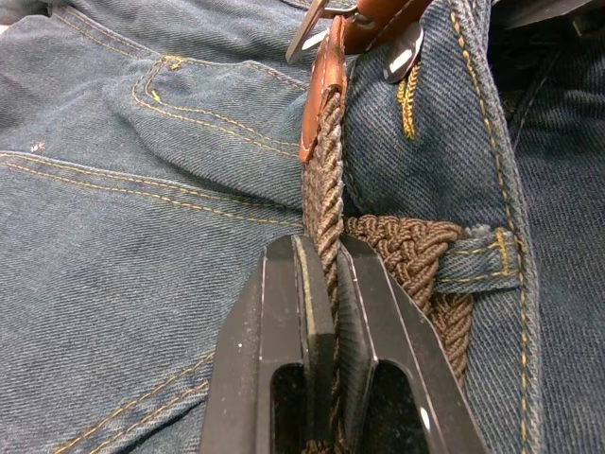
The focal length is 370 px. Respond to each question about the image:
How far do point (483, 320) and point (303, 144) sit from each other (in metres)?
0.06

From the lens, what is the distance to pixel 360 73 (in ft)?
0.32

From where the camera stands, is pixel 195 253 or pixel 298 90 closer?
pixel 195 253

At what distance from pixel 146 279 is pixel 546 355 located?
115 millimetres

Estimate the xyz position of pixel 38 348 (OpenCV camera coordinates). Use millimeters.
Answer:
(-84, 39, 117)

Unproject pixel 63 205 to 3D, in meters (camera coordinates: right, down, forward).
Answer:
(-0.099, -0.008, 0.153)

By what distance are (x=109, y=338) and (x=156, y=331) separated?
16mm

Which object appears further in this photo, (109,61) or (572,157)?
(109,61)

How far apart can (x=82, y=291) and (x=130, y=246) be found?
0.070 feet

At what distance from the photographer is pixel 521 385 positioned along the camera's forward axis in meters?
0.08

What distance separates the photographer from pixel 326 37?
101 millimetres

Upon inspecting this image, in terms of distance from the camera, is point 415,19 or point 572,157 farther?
point 572,157

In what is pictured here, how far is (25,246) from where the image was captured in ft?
0.47

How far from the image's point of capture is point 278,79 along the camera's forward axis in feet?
0.52

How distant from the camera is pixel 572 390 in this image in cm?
8.2

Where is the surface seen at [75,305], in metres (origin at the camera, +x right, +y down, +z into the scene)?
(-0.075, 0.026, 0.123)

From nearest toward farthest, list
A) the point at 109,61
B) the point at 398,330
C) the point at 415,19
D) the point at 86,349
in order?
the point at 398,330, the point at 415,19, the point at 86,349, the point at 109,61

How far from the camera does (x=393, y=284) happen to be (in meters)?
0.07

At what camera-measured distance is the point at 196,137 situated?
147 millimetres

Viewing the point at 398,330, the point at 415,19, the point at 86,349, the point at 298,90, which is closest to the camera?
the point at 398,330

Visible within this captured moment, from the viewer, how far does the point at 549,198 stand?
0.11 m

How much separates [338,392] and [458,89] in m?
0.07

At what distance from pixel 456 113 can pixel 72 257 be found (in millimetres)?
134
